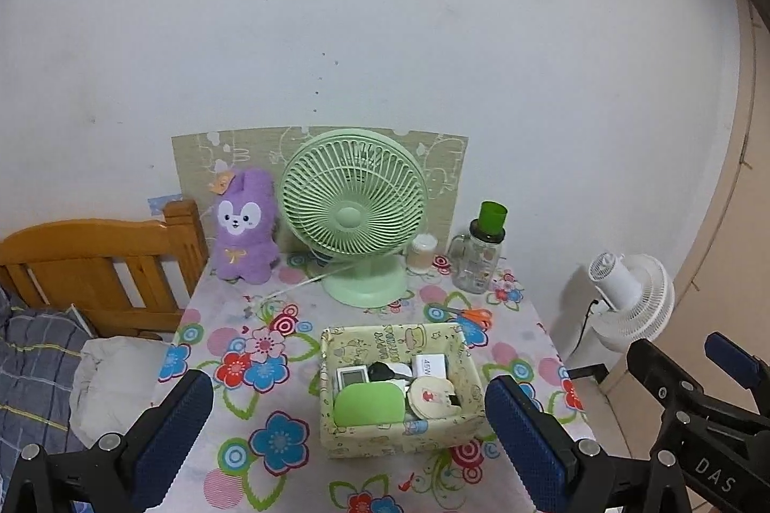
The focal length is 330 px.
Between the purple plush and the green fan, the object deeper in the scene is the purple plush.
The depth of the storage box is 18.0 inches.
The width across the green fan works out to 8.5 inches.
